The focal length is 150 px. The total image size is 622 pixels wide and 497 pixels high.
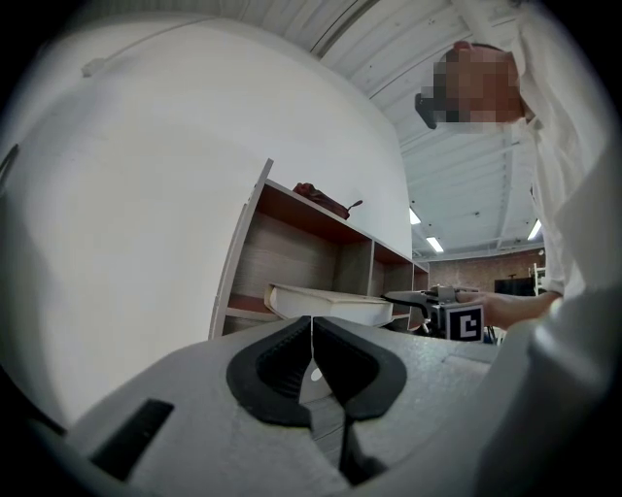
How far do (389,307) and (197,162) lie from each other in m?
0.54

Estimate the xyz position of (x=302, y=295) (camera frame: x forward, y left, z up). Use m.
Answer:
(0.190, 0.011, -0.066)

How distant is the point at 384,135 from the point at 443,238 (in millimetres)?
4192

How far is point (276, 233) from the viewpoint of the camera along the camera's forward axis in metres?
0.37

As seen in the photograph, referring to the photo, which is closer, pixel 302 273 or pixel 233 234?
pixel 233 234

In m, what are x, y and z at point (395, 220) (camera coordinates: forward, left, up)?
(0.785, -0.490, 0.152)

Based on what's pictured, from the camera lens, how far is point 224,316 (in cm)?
17.5

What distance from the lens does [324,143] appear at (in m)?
0.53

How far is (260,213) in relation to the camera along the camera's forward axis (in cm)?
35.1

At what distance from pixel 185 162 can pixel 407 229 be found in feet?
3.77

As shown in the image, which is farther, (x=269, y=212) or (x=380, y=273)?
(x=380, y=273)

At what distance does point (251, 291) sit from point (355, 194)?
53.9 cm

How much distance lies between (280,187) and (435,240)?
4.54 m

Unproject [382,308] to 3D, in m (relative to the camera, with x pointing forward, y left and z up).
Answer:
(0.238, -0.128, -0.111)

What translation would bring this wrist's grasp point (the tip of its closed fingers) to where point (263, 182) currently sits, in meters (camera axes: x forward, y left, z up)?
(0.121, 0.088, 0.162)

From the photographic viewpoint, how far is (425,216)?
2.86 m

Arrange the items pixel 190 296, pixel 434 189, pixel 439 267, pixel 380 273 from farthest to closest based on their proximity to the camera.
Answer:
pixel 439 267
pixel 434 189
pixel 380 273
pixel 190 296

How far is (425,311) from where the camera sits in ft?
0.70

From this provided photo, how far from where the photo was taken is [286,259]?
380 mm

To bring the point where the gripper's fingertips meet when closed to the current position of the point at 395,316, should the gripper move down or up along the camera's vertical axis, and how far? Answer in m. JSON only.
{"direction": "down", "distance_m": 0.176}

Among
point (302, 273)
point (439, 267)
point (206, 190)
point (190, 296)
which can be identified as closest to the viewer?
point (190, 296)

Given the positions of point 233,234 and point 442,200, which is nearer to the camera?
point 233,234

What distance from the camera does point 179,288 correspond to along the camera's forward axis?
0.24 meters

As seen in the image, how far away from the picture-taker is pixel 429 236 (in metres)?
3.39

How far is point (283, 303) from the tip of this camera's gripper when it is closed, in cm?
12.3

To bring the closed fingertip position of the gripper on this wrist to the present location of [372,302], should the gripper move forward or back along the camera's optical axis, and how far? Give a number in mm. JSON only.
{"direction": "forward", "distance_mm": 104}

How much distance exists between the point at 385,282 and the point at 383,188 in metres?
0.53
